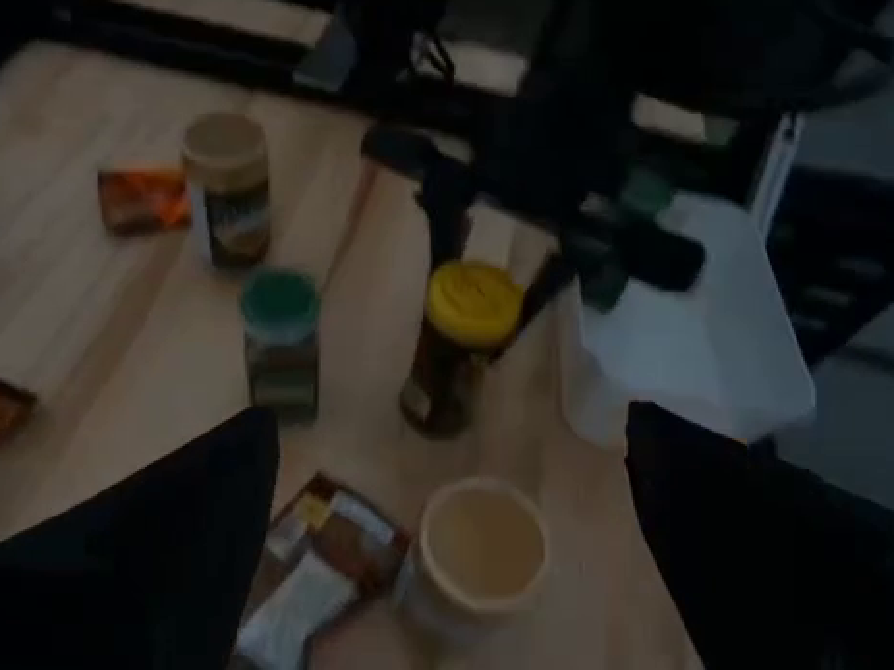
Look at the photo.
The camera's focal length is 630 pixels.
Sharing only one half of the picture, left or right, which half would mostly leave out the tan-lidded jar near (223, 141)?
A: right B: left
A
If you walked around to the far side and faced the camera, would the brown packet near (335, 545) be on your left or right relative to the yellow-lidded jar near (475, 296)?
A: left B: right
B
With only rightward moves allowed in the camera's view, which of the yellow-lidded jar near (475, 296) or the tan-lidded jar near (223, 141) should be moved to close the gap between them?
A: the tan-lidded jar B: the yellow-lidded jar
A
